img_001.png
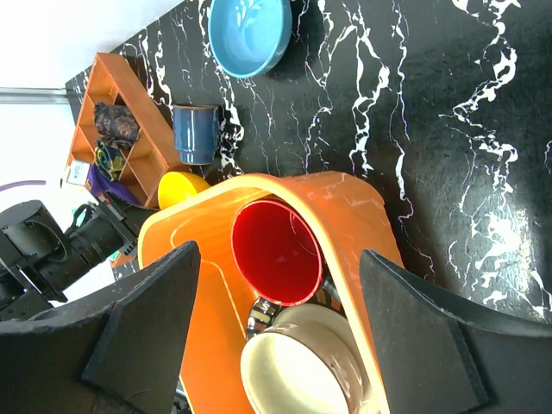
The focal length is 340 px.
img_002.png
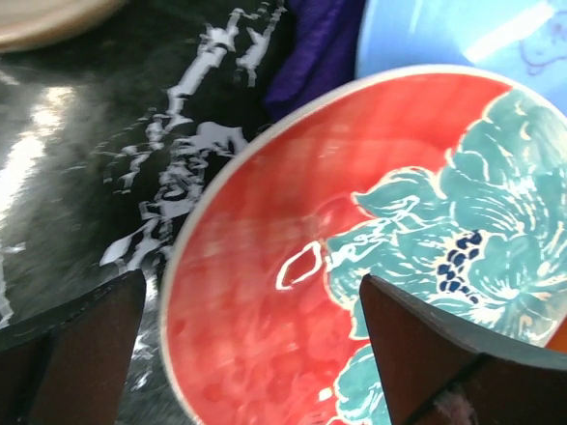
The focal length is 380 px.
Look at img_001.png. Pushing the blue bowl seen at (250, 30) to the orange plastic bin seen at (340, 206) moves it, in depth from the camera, closer
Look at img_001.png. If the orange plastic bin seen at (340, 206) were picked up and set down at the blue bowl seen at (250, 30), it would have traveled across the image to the left.
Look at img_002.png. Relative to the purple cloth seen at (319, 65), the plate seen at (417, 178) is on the right in the image.
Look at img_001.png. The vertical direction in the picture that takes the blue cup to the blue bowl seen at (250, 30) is up.
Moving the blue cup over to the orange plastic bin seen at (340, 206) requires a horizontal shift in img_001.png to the right.
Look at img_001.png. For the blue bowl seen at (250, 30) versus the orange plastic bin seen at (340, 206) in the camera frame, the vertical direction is up.
